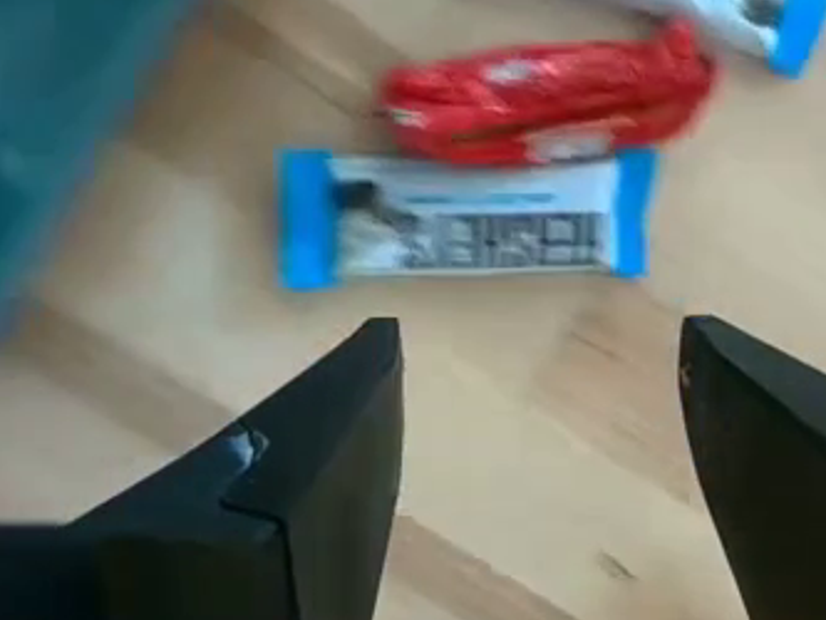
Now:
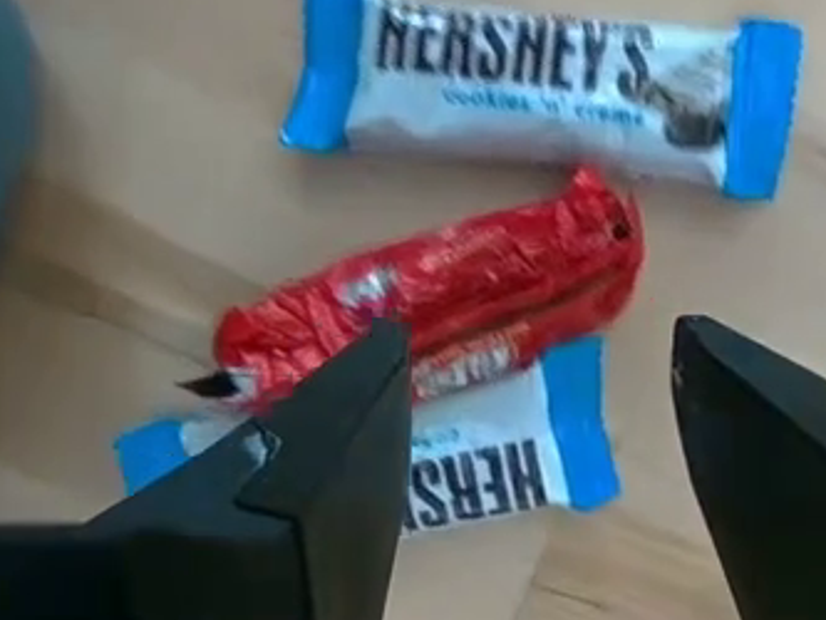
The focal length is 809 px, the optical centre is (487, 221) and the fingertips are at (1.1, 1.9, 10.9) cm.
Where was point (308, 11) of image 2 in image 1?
out of view
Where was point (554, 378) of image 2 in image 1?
[623, 176]
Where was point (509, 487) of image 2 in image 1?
[578, 245]
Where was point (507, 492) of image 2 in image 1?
[576, 248]
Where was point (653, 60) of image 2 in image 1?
out of view
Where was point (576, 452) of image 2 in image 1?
[625, 236]
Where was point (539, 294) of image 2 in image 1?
[636, 102]
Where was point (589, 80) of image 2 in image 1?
out of view
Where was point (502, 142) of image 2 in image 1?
out of view
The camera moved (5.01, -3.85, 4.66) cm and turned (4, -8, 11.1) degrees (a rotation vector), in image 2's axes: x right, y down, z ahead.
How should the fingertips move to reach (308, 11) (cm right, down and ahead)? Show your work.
In image 1: out of view, so can't triangulate
Estimated depth ~ 15.8 cm
Right of the camera = (x - centre x) * depth / focal length = (308 - 487) * 15.8 / 809 = -3.5 cm
Down from the camera = (y - centre y) * depth / focal length = (11 - 221) * 15.8 / 809 = -4.1 cm
Offset = (right, down, depth) - fingertips = (-3.5, -4.1, 15.8) - (1.1, 1.9, 10.9) = (-4.6, -6.0, 4.9) cm
Would the fingertips close on that exact spot? no
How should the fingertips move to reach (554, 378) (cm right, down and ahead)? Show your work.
In image 1: (623, 176)
Lens distortion: small
Without the rotation = (623, 176) rotated by (-4, 8, -11.1) degrees = (735, 194)
Parallax in y = 194 - 378 = -184 px
Pixels from centre = 194 - 221 = -27 px
Depth = (focal length * move down - pixels from centre * move ahead) / parallax = (809 * (-3.85) - (-27) * 4.66) / (-184) = (-3114.65 - (-125.82)) / (-184) = -2988.83 / (-184) = 16.2 cm
Right of the camera = (x - centre x) * depth / focal length = (554 - 487) * 16.2 / 809 = 1.3 cm
Down from the camera = (y - centre y) * depth / focal length = (378 - 221) * 16.2 / 809 = 3.1 cm
Offset = (right, down, depth) - fingertips = (1.3, 3.1, 16.2) - (1.1, 1.9, 10.9) = (0.2, 1.2, 5.3) cm
Would the fingertips close on that exact spot? no
